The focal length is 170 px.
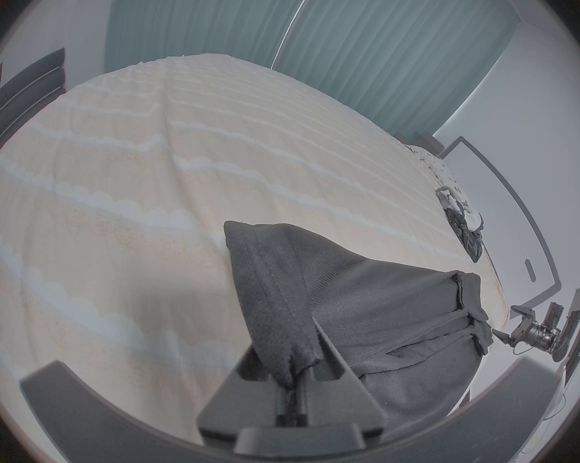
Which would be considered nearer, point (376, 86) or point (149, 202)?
point (149, 202)

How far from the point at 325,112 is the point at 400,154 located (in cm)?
51.2

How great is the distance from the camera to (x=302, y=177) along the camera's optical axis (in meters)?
0.205

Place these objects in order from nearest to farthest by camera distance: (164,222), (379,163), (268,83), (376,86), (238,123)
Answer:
1. (164,222)
2. (238,123)
3. (379,163)
4. (268,83)
5. (376,86)

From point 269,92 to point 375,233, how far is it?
0.458 m

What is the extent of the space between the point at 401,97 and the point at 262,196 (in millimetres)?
1792

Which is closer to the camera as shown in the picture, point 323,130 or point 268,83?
point 323,130

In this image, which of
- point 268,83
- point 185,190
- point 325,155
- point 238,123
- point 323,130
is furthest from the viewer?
point 268,83

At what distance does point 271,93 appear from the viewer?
15.25 inches

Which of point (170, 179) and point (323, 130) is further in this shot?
point (323, 130)

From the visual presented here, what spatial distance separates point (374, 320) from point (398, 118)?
6.192 ft

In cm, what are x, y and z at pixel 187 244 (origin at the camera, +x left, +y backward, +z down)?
(6.8, -10.1, 0.9)

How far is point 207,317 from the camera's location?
0.084m

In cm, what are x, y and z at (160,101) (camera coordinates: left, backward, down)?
(18.6, -16.4, -18.6)

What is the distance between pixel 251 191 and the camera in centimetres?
15.4

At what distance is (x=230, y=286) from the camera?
0.102 meters

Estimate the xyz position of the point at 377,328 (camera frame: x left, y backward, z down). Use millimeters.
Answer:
(-84, -137, 93)

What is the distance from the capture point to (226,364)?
0.074 metres

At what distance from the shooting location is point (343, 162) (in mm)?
292

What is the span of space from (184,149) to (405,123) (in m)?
1.982

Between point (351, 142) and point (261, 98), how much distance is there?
0.816 feet

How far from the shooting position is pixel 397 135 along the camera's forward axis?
1408mm

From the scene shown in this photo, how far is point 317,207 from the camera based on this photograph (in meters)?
0.184
